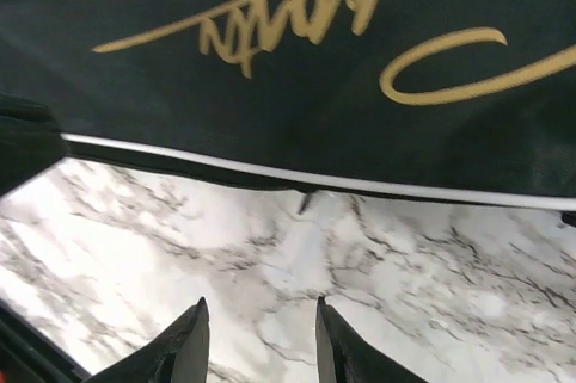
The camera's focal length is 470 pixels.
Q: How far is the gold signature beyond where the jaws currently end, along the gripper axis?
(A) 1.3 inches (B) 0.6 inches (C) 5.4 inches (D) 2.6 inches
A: D
